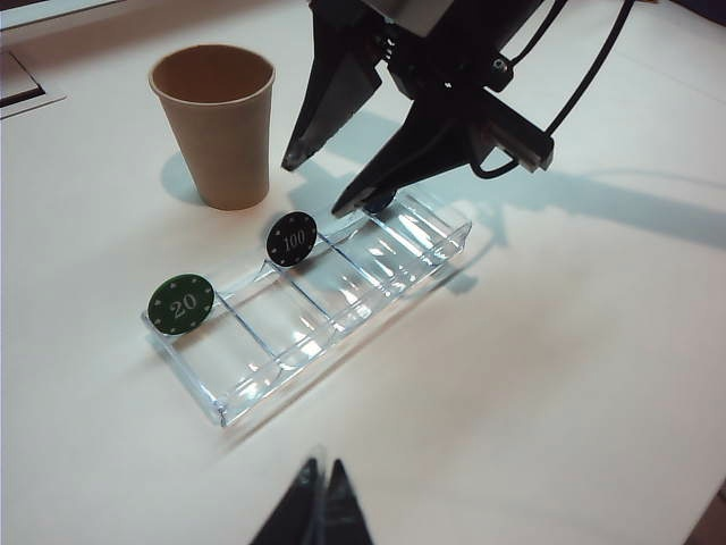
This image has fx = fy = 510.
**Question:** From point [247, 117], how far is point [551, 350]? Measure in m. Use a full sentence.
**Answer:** In the real scene, point [247, 117] and point [551, 350] are separated by 0.234 metres, point to point.

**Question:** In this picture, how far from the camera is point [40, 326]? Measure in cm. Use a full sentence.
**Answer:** Along the camera's viewing axis, point [40, 326] is 30.4 centimetres out.

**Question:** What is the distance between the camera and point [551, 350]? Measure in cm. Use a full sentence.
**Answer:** The distance between the lens and point [551, 350] is 31.5 centimetres.

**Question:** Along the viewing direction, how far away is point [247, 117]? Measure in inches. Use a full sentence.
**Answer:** The distance between the lens and point [247, 117] is 12.5 inches.

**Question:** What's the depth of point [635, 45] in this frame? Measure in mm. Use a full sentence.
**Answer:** Seen from the camera, point [635, 45] lies at a depth of 590 millimetres.

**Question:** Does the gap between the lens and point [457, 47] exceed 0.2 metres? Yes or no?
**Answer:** yes

